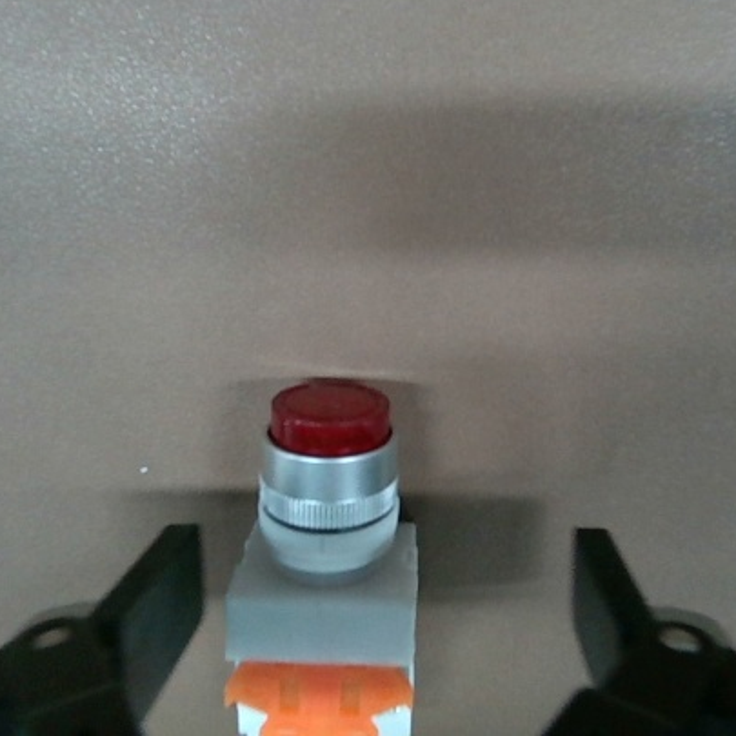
in-plane offset from the tool axis to the red cap:
9 millimeters to the left and 44 millimeters up.
the red cap camera range:
132 millimeters.
